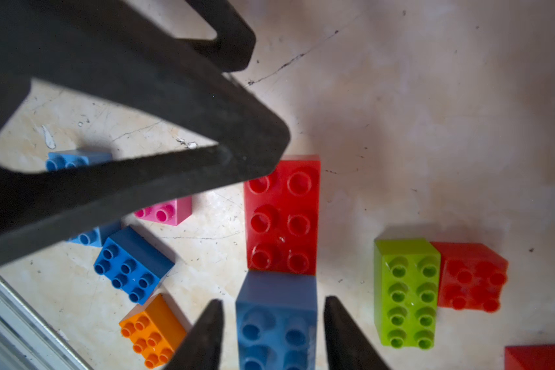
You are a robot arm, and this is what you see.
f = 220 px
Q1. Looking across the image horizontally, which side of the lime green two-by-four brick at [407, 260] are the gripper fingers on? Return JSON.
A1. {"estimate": "left"}

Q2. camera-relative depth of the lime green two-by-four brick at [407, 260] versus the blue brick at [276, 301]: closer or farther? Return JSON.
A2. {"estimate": "farther"}

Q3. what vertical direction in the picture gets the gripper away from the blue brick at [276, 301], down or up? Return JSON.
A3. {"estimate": "down"}

